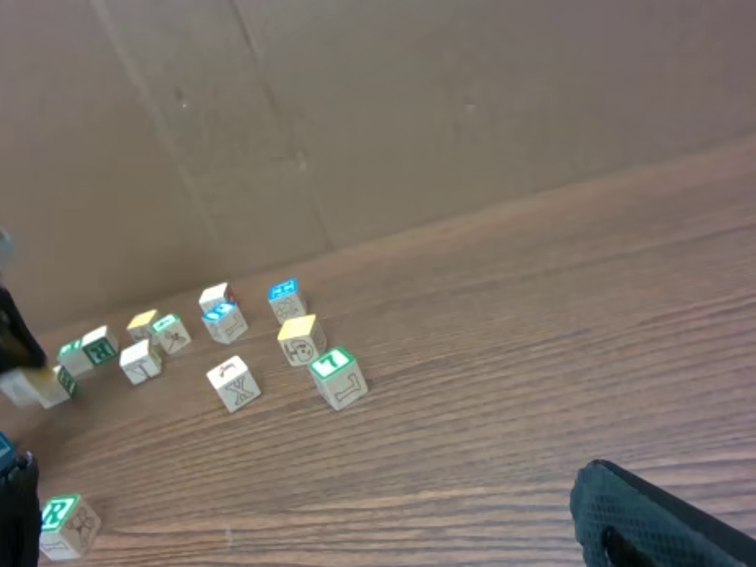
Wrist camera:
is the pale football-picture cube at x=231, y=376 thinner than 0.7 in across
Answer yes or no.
no
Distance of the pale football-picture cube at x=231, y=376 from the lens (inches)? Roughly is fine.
about 17 in
